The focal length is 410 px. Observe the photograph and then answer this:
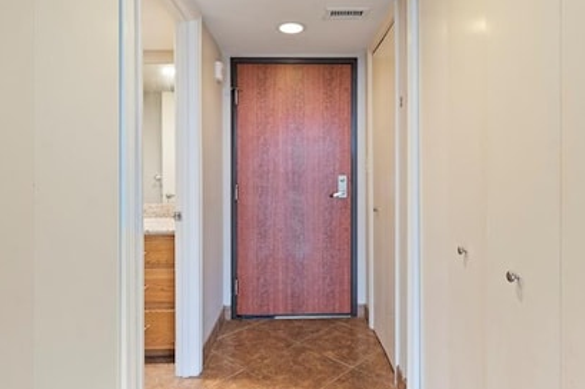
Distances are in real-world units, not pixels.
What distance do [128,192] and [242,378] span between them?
155cm

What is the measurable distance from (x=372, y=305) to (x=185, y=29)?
230cm

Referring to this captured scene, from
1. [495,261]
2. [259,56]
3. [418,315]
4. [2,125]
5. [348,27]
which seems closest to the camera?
[2,125]

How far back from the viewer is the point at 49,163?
0.95m

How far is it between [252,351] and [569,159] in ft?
7.93

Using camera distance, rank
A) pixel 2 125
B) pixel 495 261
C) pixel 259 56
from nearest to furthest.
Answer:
pixel 2 125 → pixel 495 261 → pixel 259 56

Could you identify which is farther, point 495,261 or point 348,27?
point 348,27

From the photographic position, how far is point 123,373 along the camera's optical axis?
4.53ft

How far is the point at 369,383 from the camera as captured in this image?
2353mm

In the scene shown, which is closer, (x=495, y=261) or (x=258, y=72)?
(x=495, y=261)

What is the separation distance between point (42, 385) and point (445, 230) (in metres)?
1.34

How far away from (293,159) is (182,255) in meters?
1.27

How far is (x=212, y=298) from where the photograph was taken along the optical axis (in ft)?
9.69

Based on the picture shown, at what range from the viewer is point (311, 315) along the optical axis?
342 cm

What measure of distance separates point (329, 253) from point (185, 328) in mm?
1343

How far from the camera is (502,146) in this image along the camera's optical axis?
3.71 ft

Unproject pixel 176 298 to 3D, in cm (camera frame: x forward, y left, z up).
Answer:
(246, 67, -59)

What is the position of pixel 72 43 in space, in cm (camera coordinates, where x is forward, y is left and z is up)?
(102, 54, 38)

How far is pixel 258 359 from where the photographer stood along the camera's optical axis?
269 cm

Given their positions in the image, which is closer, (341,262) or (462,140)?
(462,140)

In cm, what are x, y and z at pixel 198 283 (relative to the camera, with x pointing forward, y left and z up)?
(247, 55, -51)

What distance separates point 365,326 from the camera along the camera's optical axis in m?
3.22

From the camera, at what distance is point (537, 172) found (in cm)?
97
